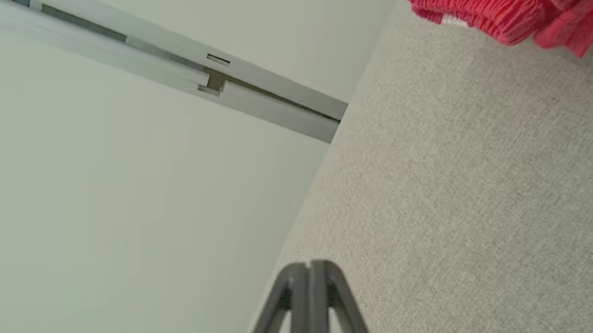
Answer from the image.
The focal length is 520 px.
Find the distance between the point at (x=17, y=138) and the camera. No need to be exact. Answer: 81 centimeters.
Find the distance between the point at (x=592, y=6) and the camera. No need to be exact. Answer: 20 centimeters.
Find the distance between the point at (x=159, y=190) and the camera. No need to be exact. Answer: 88 centimeters.
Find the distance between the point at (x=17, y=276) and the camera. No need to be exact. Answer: 90 centimeters.
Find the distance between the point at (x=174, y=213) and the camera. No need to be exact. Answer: 90 centimeters.
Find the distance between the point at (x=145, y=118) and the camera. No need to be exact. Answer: 83 centimeters.
